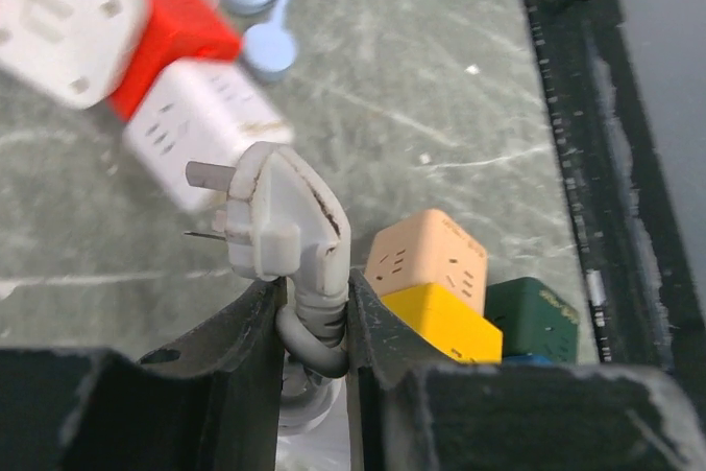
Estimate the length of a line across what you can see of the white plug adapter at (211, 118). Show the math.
Physical span ≈ 7.1 cm
Edge pixels: (149, 171), (253, 84)
Span in the image = √((253 - 149)² + (171 - 84)²) = 136 px
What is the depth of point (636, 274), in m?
0.396
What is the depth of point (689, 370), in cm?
38.3
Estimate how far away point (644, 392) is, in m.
0.033
